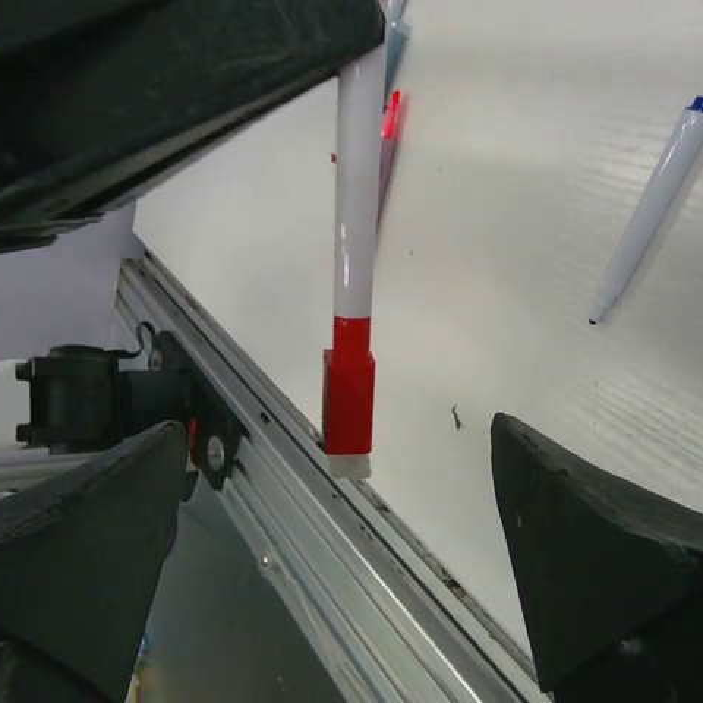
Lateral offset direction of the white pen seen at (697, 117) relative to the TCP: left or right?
right
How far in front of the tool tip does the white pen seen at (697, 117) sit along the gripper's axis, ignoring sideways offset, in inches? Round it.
4 in
